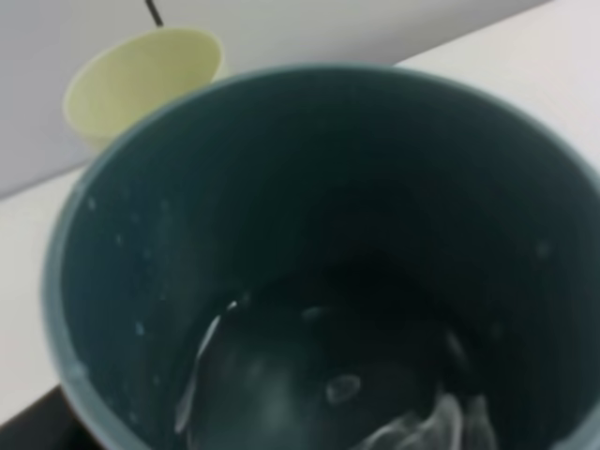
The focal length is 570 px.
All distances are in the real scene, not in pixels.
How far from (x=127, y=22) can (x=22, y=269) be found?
0.129m

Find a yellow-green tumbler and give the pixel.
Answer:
(141, 80)

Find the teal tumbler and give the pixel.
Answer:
[103,281]

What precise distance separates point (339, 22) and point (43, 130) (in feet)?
0.550

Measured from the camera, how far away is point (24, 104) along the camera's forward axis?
28.6 cm

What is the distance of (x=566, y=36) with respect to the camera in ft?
0.948

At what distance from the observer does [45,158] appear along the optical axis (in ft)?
1.014

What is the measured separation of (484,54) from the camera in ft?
0.974

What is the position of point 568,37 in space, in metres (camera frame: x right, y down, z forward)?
(0.135, -0.092, 0.288)

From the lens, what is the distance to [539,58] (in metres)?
0.282

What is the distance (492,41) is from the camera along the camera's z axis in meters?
0.304

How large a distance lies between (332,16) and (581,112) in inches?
5.46

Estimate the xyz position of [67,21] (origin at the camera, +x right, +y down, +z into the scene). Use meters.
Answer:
(-0.105, -0.091, 0.261)

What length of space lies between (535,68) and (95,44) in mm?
210

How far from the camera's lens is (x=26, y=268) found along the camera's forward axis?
0.922 ft

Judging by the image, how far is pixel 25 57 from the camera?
0.269 m
